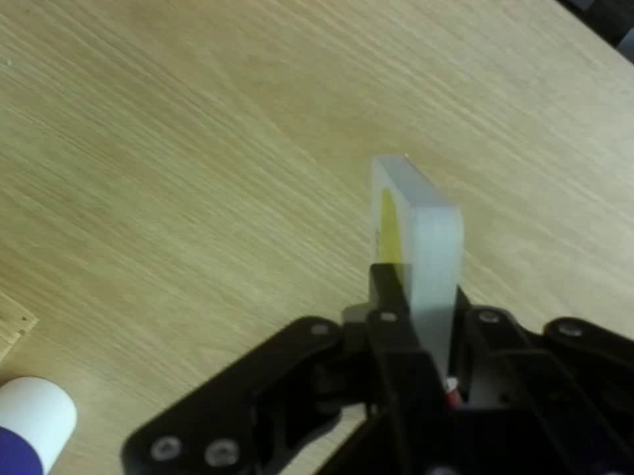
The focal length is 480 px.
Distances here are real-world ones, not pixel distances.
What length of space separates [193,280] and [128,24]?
0.179 meters

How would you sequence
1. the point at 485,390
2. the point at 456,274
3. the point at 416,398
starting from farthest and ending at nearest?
the point at 456,274
the point at 485,390
the point at 416,398

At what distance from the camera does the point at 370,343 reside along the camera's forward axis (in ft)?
0.377

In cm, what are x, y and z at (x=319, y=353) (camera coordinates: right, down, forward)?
(0.1, 2.7, 11.2)

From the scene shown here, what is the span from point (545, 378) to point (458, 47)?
0.269m

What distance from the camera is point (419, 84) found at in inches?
12.60

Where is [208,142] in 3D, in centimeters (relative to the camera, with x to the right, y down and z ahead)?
(-7.4, -6.5, 33.3)

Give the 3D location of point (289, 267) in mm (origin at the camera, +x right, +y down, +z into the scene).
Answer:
(-20, 23, 363)

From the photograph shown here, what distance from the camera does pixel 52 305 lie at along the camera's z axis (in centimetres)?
37.6

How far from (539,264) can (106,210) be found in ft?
1.052

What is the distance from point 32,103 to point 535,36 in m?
0.332

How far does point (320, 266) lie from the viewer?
363mm

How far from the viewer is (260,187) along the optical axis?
343 mm

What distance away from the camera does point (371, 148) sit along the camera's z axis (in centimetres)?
33.4

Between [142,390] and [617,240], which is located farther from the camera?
[142,390]

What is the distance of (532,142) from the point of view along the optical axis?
1.092 feet

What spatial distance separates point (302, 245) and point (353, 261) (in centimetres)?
4.1

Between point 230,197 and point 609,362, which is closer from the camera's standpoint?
point 609,362

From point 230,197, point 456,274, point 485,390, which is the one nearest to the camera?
point 485,390

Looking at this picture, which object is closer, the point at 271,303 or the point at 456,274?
the point at 456,274

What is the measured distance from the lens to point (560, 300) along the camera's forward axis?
370 millimetres

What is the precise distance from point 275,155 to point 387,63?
0.095 m

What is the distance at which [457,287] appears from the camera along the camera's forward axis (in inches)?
5.70
